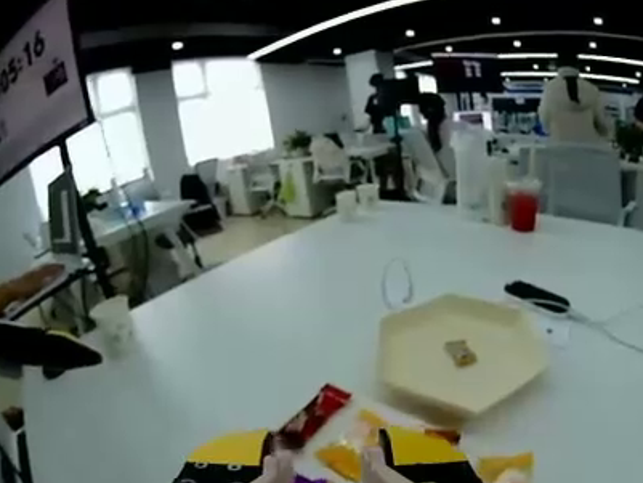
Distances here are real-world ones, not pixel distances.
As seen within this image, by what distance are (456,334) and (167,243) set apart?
7.424 ft

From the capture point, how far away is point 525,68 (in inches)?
209.02

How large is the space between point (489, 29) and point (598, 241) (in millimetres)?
5840

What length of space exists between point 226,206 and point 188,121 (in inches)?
59.49

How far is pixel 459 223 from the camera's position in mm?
850

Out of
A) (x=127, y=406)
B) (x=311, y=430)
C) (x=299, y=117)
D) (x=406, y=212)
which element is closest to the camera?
(x=311, y=430)

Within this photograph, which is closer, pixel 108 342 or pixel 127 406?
pixel 127 406

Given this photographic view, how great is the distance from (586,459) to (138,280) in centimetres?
297.3

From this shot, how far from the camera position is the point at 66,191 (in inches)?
27.26

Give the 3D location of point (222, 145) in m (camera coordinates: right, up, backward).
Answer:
(-1.618, 1.594, -5.252)

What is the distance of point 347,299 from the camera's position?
565 mm

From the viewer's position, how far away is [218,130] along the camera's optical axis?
5.189 meters

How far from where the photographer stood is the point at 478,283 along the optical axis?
541mm

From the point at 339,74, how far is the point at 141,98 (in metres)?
4.098

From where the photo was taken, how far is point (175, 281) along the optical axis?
2651mm

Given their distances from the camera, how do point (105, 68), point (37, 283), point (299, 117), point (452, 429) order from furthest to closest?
point (299, 117)
point (105, 68)
point (37, 283)
point (452, 429)

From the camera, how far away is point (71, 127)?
548mm

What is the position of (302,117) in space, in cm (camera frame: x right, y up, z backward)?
(-36.9, 235.5, -616.6)

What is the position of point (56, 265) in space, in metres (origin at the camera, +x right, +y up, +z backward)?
(-0.645, -0.041, -0.643)

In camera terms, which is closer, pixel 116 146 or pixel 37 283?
pixel 37 283

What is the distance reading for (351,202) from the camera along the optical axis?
3.319 ft

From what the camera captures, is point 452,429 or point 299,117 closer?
point 452,429

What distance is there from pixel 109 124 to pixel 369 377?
502.5cm
